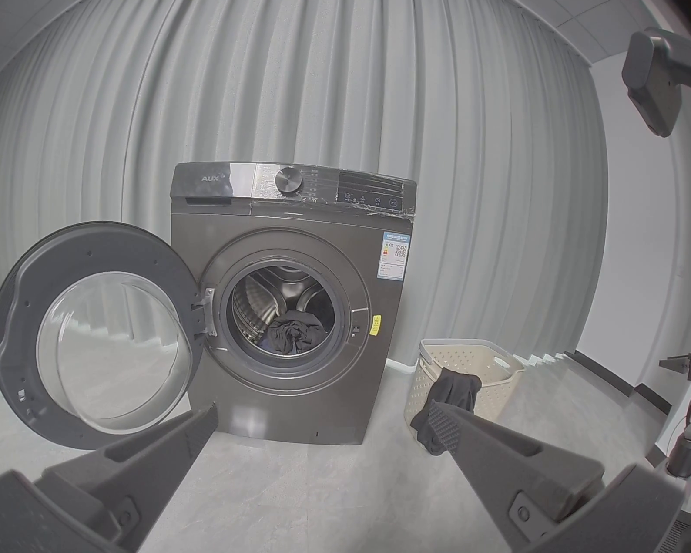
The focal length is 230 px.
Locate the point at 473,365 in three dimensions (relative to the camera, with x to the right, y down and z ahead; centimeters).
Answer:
(58.5, 38.9, 90.6)

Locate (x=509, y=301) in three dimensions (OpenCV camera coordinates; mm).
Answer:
(1044, 138, 1267)

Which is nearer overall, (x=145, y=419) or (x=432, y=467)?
(x=145, y=419)

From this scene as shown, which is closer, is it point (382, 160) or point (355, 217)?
point (355, 217)

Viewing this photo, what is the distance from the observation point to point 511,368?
749 millimetres

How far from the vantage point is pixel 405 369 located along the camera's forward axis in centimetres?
123.2

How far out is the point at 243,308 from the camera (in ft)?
2.26

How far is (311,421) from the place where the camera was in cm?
61.8

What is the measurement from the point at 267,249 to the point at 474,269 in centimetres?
116.2

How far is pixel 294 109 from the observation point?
924mm

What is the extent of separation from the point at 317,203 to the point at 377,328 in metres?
0.34

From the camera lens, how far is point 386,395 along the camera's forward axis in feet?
3.26

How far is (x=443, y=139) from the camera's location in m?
1.03

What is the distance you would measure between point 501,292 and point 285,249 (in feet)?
4.47

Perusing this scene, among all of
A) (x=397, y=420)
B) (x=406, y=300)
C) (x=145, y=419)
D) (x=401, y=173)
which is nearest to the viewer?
(x=145, y=419)

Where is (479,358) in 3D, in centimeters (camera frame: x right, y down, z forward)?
(60.5, 35.0, 89.7)

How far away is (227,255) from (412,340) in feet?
3.53

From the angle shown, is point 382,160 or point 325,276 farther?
point 382,160

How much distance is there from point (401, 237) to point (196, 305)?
52.4 cm

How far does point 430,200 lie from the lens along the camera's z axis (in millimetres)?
1109

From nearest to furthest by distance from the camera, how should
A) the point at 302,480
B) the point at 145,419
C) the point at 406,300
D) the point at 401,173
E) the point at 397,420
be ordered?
the point at 145,419, the point at 302,480, the point at 397,420, the point at 401,173, the point at 406,300

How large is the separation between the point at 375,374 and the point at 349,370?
0.08 metres

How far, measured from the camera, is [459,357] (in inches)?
35.10
